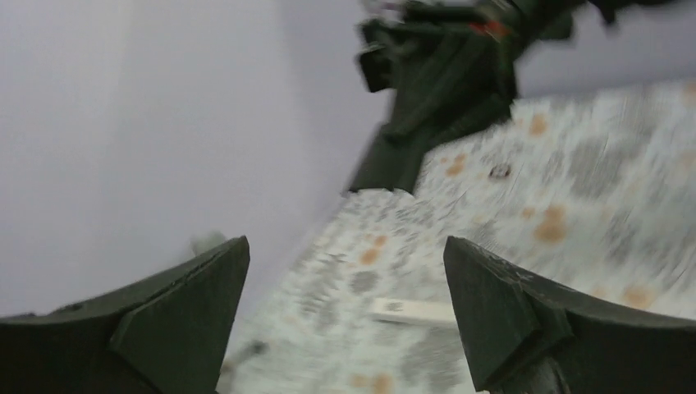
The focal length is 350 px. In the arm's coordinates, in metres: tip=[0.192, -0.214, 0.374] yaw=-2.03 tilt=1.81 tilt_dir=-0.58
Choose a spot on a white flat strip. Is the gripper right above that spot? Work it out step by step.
White flat strip: at (410, 310)
Spot straight below the gripper: below the picture
Gap right in the picture ≈ -0.064 m
Gap up in the picture ≈ 0.219 m
Picture right, in the arm's axes = (cos(yaw), sin(yaw)) = (cos(-2.03), sin(-2.03)) = (-0.443, -0.896)
Picture up, in the arm's axes = (-sin(yaw), cos(yaw)) = (0.896, -0.443)
Move = gap right × picture right + gap up × picture up = -0.064 × (-0.443, -0.896) + 0.219 × (0.896, -0.443) = (0.225, -0.040) m
New position = tip + move = (0.192, -0.214) + (0.225, -0.040) = (0.417, -0.254) m
Distance to move = √(0.225² + (-0.040)²) = 0.229 m
Lined up (within 0.02 m)? 0.229 ≥ 0.02, so no
